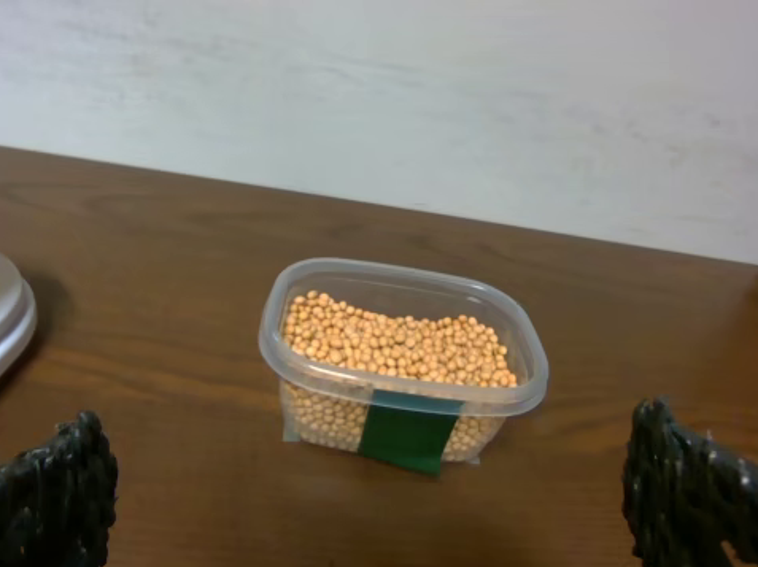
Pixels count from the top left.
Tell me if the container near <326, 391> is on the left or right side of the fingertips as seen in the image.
left

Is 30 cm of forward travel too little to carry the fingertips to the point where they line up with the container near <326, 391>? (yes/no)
No.

